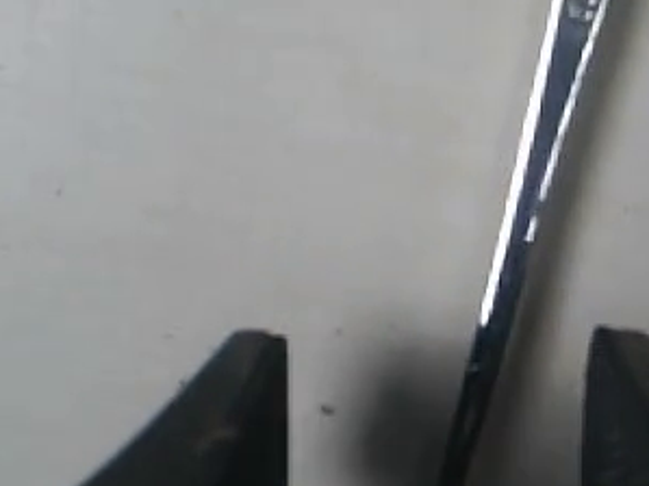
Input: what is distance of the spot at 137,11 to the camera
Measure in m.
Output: 0.143 meters.
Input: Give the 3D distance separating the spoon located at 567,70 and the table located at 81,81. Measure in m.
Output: 0.064 meters.
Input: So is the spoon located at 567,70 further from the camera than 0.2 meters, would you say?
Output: No.
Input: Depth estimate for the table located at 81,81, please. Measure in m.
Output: 0.145 meters.
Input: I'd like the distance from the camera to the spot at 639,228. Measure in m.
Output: 0.137 meters.
